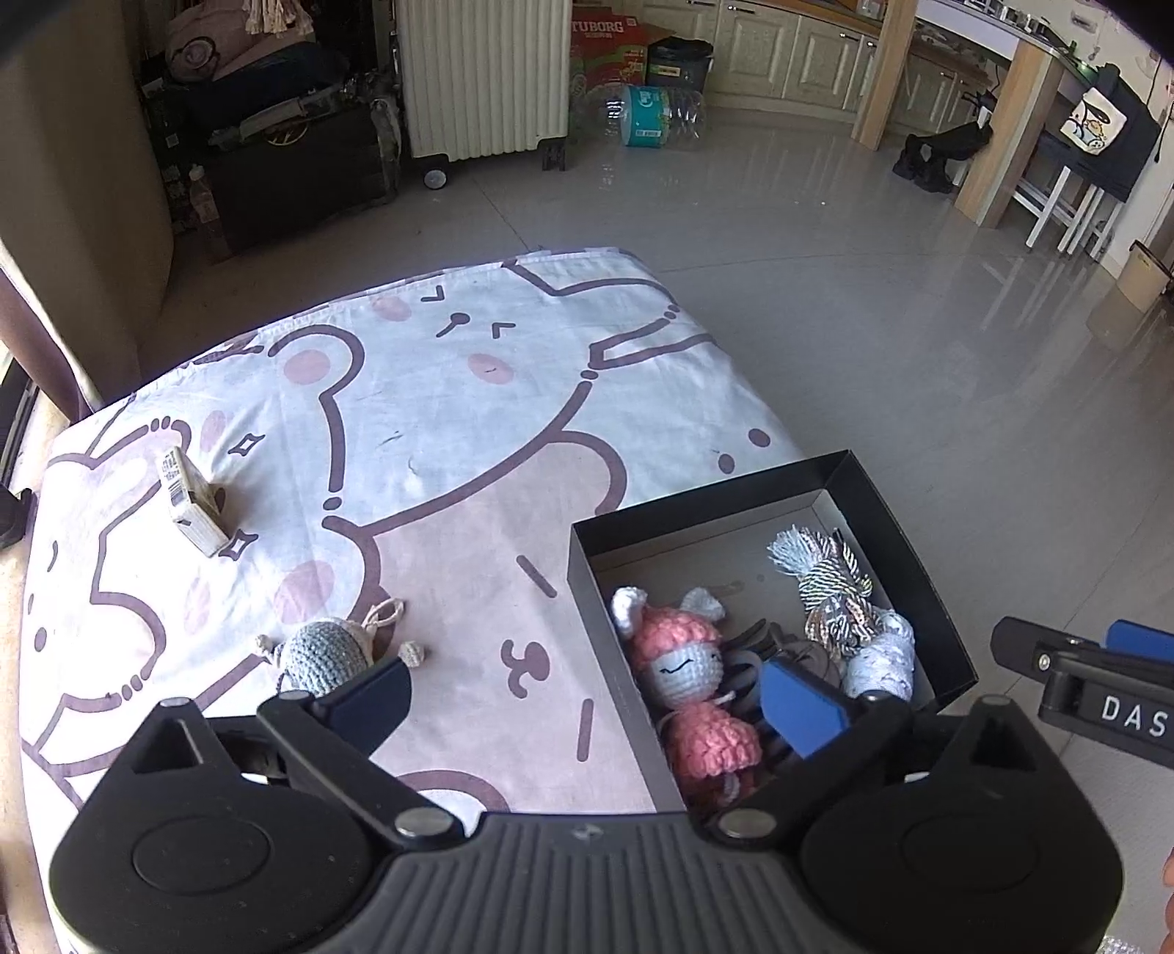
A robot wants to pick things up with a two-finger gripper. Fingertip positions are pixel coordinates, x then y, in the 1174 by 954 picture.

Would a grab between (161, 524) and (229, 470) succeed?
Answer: Yes

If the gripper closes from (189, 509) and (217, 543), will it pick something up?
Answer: No

